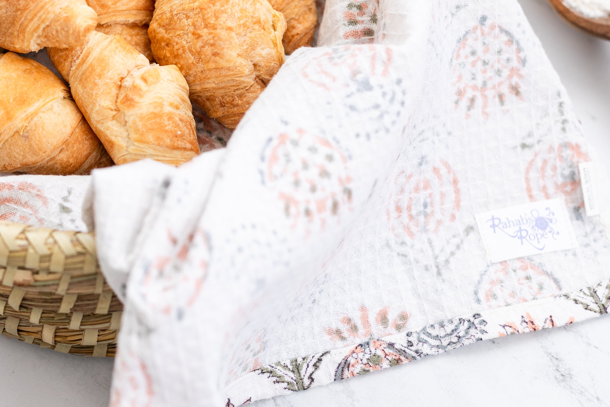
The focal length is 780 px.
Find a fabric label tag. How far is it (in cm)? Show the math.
Location: (526, 230)
Edge pixels: (480, 234), (570, 224)
Size in pixels = √((570 − 480)² + (234 − 224)²) = 91 px
Real size ≈ 4.6 cm
Distance from the camera = focal length × real size / size in pixels = 780 × 4.6 / 91 = 39.4 cm
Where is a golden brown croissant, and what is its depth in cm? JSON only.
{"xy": [213, 20], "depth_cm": 37.3}
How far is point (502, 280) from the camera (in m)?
0.385
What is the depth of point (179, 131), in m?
0.357
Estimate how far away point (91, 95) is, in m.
0.362
